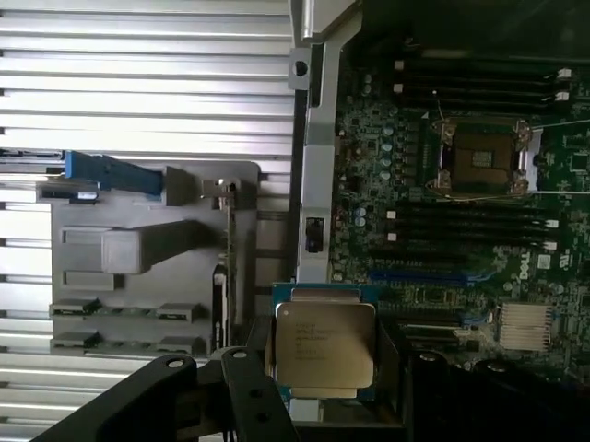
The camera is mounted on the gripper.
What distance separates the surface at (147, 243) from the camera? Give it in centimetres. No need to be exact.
About 24 centimetres from the camera.
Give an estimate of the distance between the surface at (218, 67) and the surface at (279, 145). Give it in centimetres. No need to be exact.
Somewhere around 10 centimetres.
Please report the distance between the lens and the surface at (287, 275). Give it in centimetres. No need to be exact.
Depth: 38 centimetres.
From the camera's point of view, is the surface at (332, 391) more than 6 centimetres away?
Yes.
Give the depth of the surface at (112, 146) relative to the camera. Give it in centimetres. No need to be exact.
Roughly 38 centimetres from the viewpoint.
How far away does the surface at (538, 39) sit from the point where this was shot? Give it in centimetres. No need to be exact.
The depth is 30 centimetres.
